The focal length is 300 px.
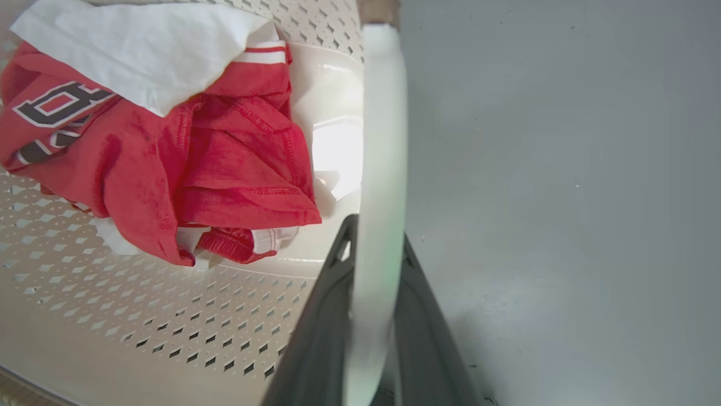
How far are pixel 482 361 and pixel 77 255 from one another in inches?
18.65

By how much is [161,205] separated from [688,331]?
583 mm

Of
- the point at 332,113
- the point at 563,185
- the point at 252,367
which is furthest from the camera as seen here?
the point at 563,185

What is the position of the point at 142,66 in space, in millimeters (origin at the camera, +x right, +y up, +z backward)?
(-144, 90, -194)

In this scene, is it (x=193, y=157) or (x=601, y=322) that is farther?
(x=601, y=322)

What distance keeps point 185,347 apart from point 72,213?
0.160 metres

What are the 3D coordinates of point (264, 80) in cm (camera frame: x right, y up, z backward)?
(-7.4, 9.5, -23.1)

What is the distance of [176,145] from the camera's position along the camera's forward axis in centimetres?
20.9

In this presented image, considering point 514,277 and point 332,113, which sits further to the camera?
point 514,277

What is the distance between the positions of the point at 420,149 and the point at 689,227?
1.060ft

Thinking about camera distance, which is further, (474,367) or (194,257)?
(474,367)

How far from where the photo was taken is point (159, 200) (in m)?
0.209

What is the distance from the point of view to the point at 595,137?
32.9cm

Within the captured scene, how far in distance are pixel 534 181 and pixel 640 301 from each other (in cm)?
20.0

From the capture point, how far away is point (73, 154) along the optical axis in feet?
0.703

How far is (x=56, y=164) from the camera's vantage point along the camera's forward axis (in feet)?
0.700

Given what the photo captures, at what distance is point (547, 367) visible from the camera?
39.0cm

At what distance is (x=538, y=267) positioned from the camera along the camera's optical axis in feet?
1.214

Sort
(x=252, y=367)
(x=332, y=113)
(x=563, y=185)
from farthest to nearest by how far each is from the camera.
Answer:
(x=563, y=185), (x=332, y=113), (x=252, y=367)

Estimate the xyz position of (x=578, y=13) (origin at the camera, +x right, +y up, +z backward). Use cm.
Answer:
(23.4, 20.4, -30.9)

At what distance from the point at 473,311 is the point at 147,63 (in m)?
0.434

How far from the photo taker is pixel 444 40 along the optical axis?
347 millimetres

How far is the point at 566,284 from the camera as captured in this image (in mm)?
365
